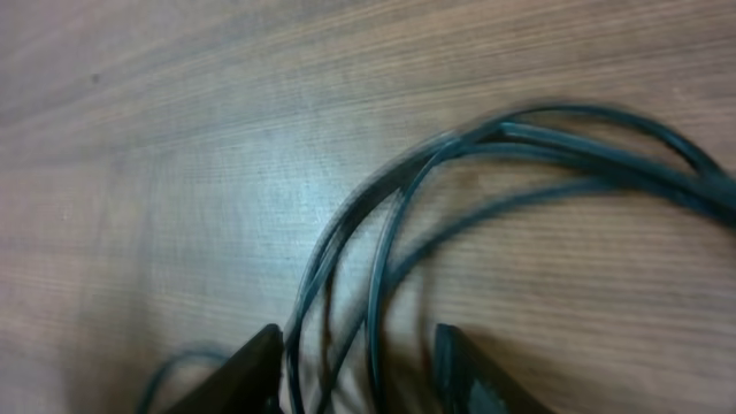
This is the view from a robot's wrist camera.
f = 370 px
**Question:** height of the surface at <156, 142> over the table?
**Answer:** 0.0 cm.

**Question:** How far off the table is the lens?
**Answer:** 10.6 cm.

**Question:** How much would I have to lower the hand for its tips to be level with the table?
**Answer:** 1.6 cm.

